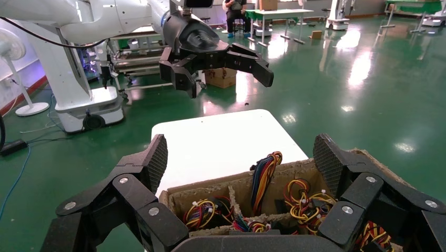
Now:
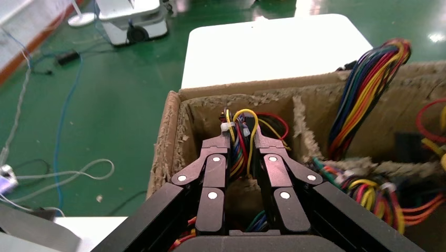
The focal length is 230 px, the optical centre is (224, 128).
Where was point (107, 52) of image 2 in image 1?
[59, 140]
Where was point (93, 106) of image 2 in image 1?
[41, 197]
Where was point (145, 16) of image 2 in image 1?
[102, 105]
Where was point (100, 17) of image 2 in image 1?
[56, 108]
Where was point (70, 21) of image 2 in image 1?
[18, 111]
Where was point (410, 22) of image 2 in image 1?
[320, 103]
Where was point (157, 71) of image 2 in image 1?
[114, 155]
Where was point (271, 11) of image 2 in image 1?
[216, 97]
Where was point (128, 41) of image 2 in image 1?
[83, 128]
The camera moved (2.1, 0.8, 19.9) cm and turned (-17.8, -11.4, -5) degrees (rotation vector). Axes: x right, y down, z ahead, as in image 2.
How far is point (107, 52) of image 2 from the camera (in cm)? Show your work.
Match in image 1: (59, 140)
Lens distortion: small
With the camera's turn undone = (59, 140) rotated by (17.8, 11.4, 5) degrees = (118, 58)
Disparity in x = 118 - 107 = 11 px
Pixels from centre = 118 - 224 = -106 px
Depth = (focal length * move right - pixels from centre * move ahead) / disparity = (230 * 2.1 - (-106) * 19.9) / 11 = (483 - (-2109.4)) / 11 = 2592.4 / 11 = 235.7 cm
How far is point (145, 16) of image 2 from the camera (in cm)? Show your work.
Match in image 1: (102, 105)
Lens distortion: small
With the camera's turn undone = (102, 105) rotated by (17.8, 11.4, 5) degrees = (154, 24)
Disparity in x = 154 - 145 = 9 px, too small to triangulate
Depth by eye ~ 218.4 cm
